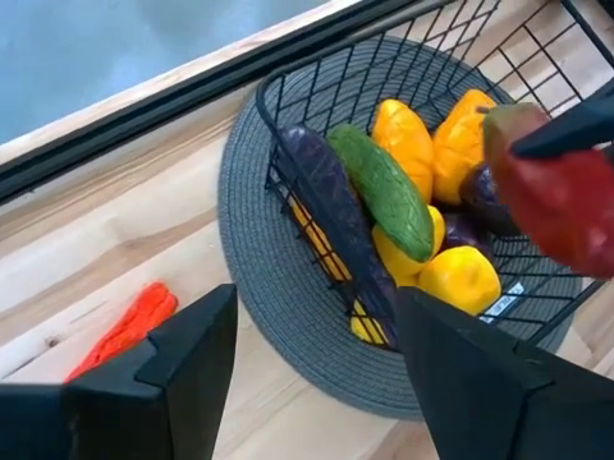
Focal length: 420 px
1. Sweeping your eyes across from the right edge, would the dark eggplant near (484,206) be seen before or after the midpoint?
before
2. With pixel x growing to the right, is the green cucumber near (384,185)'s x-coordinate larger or smaller than the gripper's in the camera image?
larger
3. If the green cucumber near (384,185) were in the middle of the frame, which direction, right or left, would the camera turn to put the dark eggplant near (484,206) there instead?
right
